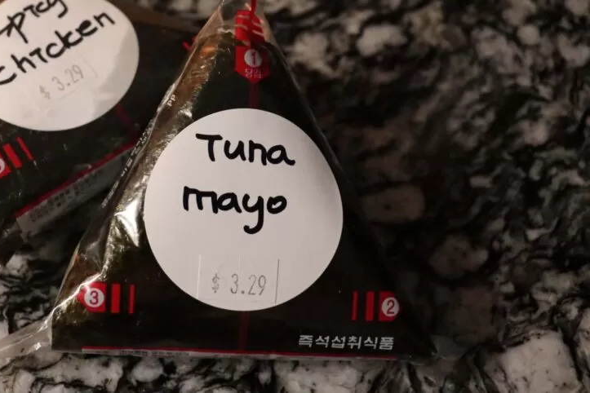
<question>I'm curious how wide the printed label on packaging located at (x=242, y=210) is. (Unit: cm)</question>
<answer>5.1 centimetres</answer>
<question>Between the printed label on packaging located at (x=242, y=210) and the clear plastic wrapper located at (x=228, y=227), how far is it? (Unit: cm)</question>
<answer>0.6 centimetres</answer>
